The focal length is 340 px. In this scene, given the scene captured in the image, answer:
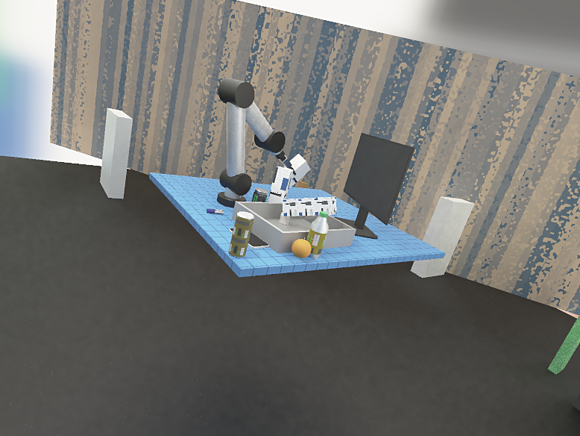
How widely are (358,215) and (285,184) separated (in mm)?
409

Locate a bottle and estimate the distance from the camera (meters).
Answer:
(317,234), 1.169 meters

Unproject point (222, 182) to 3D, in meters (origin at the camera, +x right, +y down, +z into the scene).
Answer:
(-0.296, -0.156, 1.511)

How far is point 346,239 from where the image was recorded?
1.39m

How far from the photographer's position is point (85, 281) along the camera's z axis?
2304mm

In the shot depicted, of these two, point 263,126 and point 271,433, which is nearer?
point 263,126

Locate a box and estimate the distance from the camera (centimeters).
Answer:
(280, 184), 154.3 centimeters

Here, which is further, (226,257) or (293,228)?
(293,228)

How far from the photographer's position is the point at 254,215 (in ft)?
4.09

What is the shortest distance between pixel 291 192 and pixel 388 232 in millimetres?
633

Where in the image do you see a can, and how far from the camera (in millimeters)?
[241,234], 1018 millimeters

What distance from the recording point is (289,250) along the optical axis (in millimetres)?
1188

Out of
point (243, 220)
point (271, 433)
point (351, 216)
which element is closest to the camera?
point (243, 220)

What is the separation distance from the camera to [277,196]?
155.9 centimetres

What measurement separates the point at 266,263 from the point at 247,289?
69.29 inches

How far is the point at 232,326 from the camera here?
2.25 m

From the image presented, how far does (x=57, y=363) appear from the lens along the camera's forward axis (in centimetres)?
164.1

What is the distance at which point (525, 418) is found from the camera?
2151 millimetres

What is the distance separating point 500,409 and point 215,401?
1.79m

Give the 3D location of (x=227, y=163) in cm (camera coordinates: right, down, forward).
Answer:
(-26.4, -23.0, 146.4)
